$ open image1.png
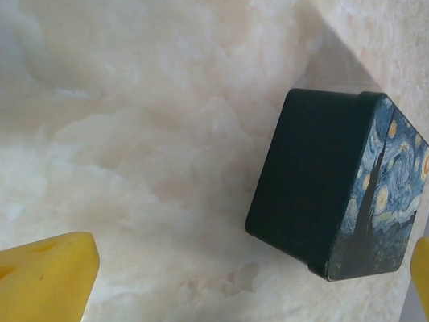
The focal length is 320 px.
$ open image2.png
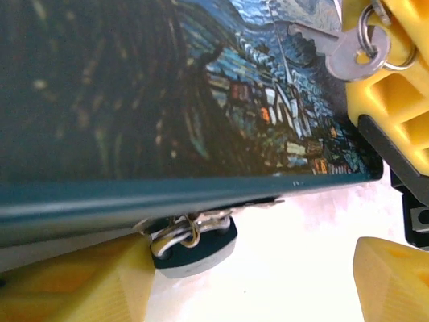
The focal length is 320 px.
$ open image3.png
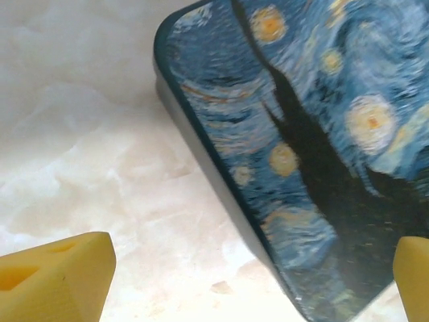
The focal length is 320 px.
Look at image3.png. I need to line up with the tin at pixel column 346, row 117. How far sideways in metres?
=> right by 0.035
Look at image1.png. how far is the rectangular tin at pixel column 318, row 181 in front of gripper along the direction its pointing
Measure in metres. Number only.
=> 0.110
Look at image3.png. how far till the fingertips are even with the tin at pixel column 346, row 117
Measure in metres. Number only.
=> 0.043
